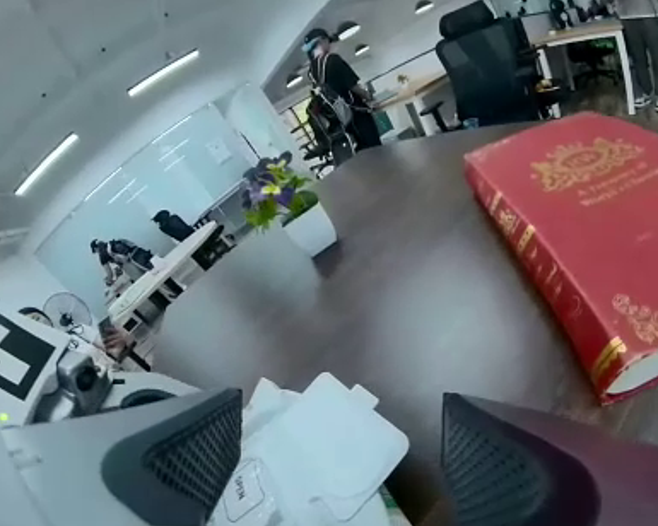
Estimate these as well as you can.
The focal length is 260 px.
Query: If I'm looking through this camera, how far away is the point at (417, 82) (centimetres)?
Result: 189 centimetres
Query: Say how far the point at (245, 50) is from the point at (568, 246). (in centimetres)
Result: 610 centimetres
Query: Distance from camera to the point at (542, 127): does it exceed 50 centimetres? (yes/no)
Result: no
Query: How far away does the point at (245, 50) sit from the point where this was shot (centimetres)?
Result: 416 centimetres
